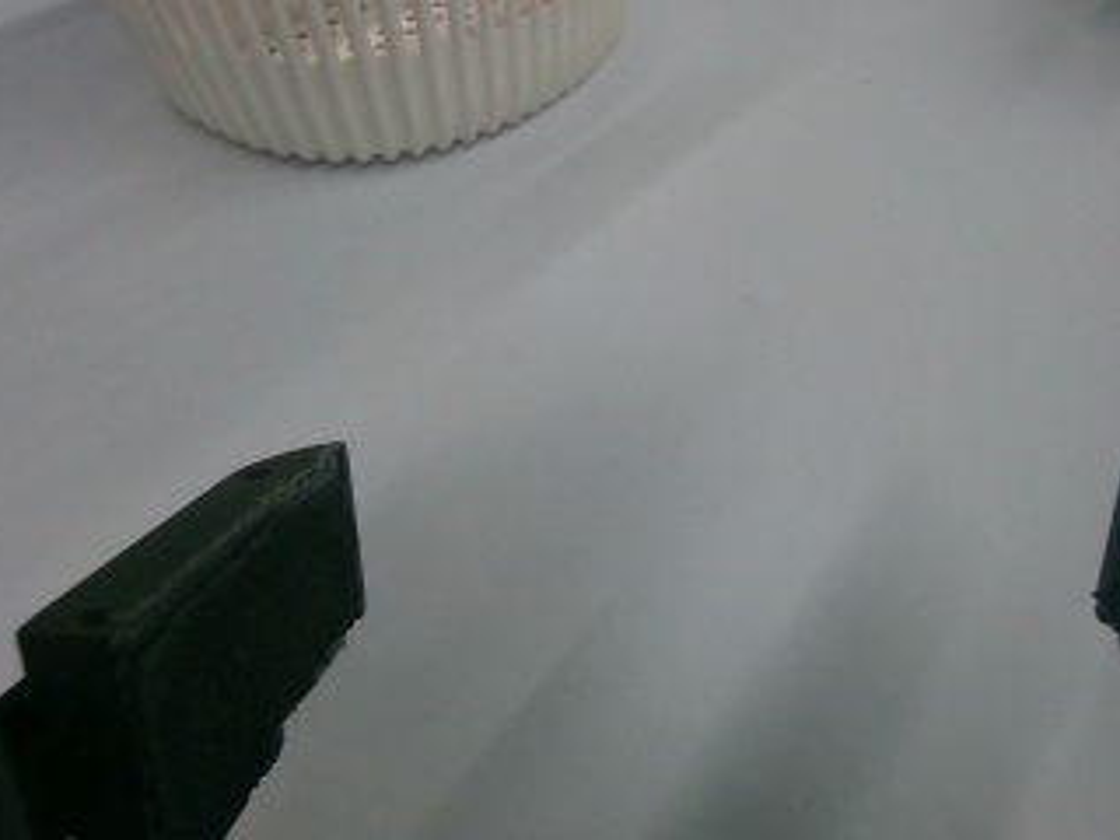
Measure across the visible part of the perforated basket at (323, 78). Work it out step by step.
Actual size ≈ 11.2 cm
Edge pixels: (162, 80), (582, 80)
Size in the image = 582 - 162 = 420 px
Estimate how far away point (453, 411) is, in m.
0.164
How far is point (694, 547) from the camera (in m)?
0.150
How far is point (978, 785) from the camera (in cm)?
12.7
